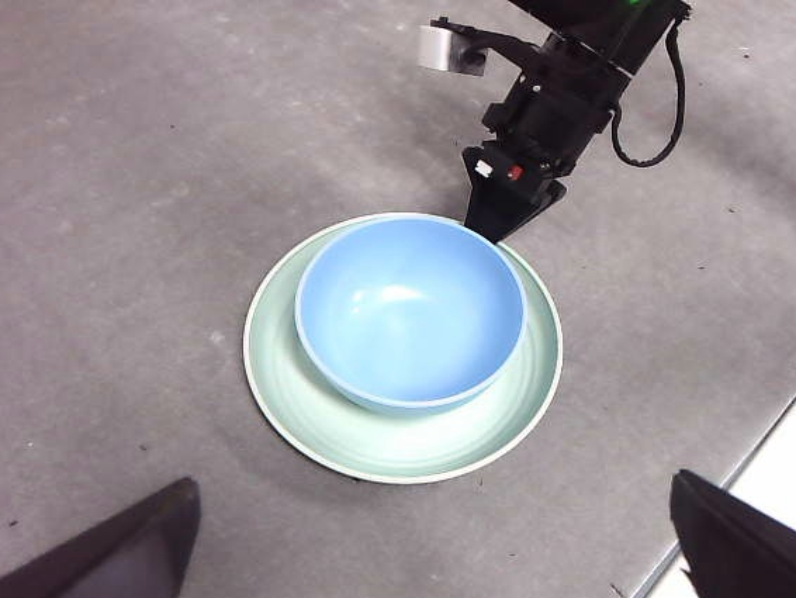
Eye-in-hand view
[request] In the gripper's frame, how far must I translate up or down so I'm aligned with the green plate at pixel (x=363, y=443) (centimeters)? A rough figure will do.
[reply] Shift 12 cm down.
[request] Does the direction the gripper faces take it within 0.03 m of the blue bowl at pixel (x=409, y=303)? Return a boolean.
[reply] False
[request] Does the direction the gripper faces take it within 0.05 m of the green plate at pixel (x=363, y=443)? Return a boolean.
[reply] False
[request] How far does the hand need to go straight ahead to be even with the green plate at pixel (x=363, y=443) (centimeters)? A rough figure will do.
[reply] 23 cm forward.
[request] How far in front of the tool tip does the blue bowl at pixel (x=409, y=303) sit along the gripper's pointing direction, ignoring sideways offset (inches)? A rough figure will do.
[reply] It's 12 in.
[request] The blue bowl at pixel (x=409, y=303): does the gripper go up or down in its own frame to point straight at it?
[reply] Move down.
